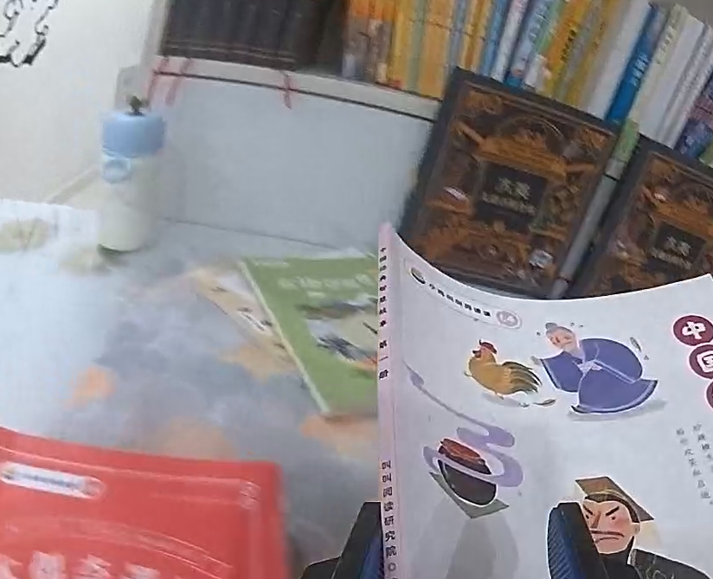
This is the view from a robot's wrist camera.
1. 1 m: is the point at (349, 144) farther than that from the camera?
no
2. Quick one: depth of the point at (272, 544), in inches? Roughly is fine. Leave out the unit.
8
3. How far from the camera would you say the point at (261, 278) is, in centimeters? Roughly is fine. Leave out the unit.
49
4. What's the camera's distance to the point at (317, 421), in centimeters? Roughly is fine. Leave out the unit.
35
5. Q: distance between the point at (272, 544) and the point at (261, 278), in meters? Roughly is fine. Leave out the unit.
0.31
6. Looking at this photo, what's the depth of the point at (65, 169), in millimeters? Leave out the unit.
2254
